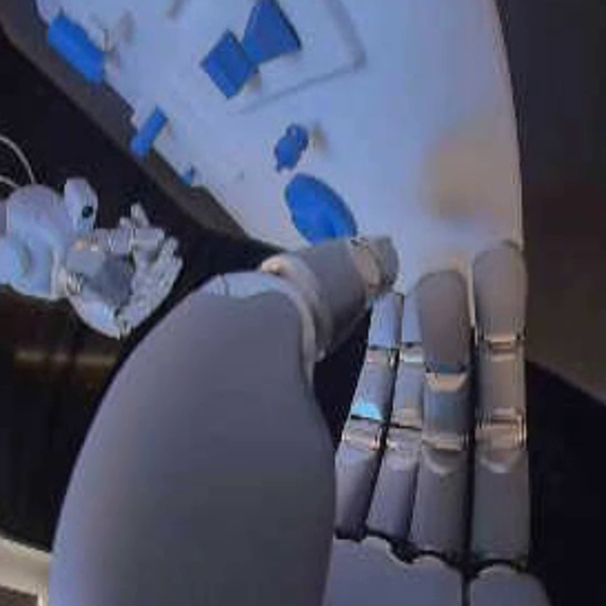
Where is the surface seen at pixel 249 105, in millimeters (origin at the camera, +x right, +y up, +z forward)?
(-32, 98, 171)

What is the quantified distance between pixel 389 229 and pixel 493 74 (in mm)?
117

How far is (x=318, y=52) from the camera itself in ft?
0.349

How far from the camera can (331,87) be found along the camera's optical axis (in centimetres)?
12.5

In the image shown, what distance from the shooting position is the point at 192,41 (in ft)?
0.492

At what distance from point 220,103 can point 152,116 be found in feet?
0.296

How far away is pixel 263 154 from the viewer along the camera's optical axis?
0.217 m

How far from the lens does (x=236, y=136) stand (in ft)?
0.719

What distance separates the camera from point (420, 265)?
0.662ft

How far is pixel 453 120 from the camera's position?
9.9 cm

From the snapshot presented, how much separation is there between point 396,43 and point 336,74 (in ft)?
0.111

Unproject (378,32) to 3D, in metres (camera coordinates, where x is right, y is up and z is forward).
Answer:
(0.026, 0.077, 0.090)

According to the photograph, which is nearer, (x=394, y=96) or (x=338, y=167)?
(x=394, y=96)

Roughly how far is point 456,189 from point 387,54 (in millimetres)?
58

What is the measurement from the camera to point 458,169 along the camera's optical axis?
4.58 inches

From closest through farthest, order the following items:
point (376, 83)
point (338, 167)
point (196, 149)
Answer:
point (376, 83) < point (338, 167) < point (196, 149)

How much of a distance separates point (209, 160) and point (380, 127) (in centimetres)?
21.4

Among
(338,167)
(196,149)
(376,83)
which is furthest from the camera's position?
(196,149)

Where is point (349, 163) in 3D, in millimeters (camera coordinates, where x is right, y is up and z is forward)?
(26, 63, 163)

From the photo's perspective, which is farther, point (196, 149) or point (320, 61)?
point (196, 149)

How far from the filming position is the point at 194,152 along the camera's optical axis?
0.294 m

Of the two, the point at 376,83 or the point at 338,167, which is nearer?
the point at 376,83

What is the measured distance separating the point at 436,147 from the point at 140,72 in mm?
248
